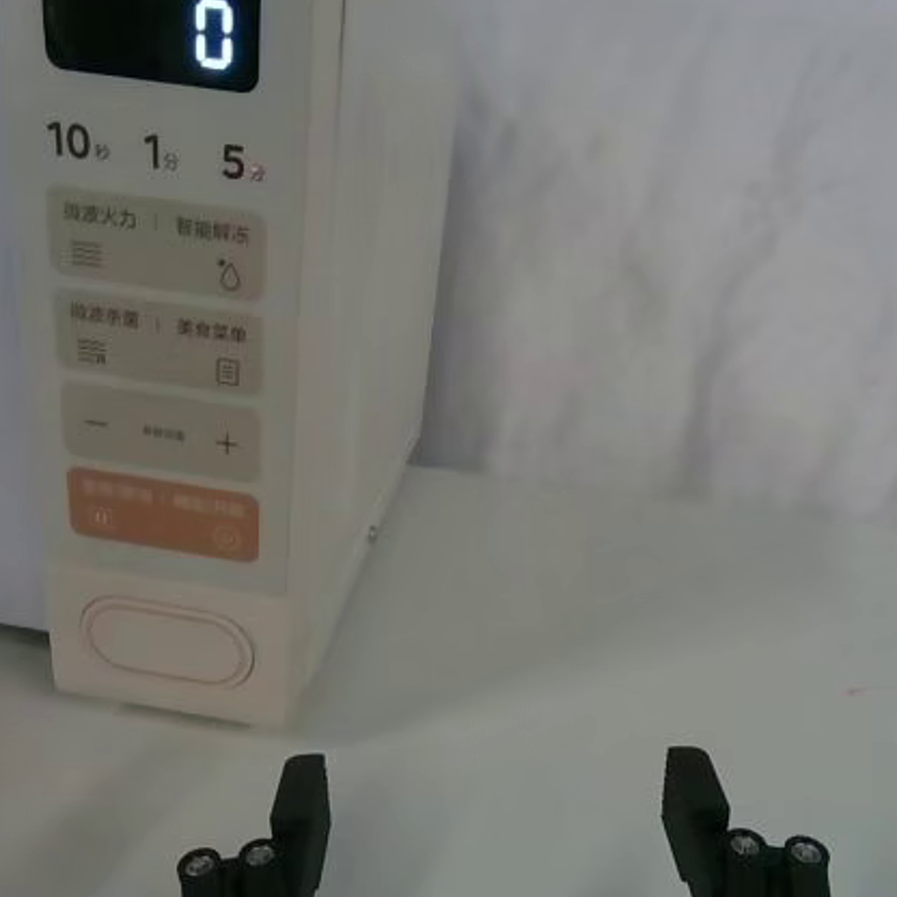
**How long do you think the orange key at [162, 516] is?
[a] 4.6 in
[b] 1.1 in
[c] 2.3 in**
c

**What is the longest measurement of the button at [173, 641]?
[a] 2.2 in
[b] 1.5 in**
a

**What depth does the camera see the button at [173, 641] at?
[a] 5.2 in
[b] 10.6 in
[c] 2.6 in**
b

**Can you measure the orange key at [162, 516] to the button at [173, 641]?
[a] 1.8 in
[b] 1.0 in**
a

